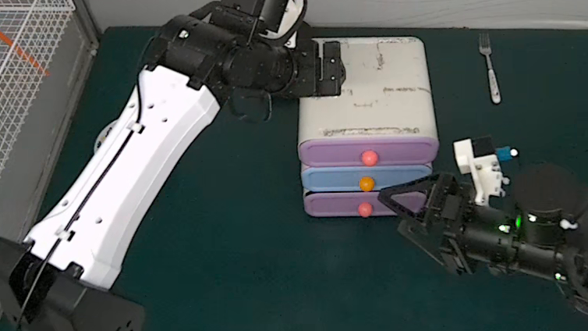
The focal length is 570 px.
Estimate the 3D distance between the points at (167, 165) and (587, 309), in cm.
39.7
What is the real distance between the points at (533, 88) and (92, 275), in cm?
91.8
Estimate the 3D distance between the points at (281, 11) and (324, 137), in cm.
25.3
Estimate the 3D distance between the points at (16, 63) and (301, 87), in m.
0.34
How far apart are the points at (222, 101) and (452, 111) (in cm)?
42.8
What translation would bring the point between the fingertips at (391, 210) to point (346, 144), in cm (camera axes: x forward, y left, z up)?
12.2, 5.3, 6.6
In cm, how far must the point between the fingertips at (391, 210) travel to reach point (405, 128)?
15.3
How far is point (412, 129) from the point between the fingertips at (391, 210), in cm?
15.4
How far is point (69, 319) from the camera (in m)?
0.41
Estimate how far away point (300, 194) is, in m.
0.92
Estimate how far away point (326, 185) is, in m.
0.88
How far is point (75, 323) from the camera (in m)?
0.41
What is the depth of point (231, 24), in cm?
56.1
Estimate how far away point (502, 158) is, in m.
0.66
